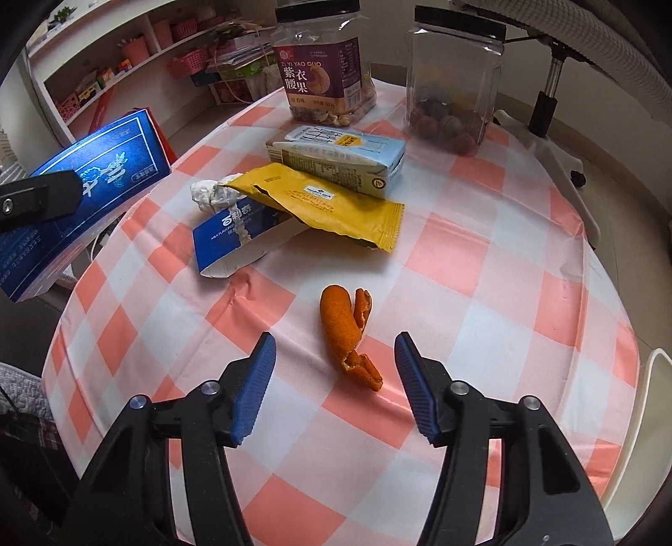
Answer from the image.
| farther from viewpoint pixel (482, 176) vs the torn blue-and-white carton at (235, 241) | Pixel (482, 176) |
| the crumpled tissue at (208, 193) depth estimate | 0.204 m |
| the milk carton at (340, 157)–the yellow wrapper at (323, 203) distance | 0.041 m |
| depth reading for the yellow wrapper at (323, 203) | 0.190 m |
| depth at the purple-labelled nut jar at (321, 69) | 0.210 m |
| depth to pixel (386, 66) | 0.859 m |
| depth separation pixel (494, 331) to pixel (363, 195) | 0.059 m |
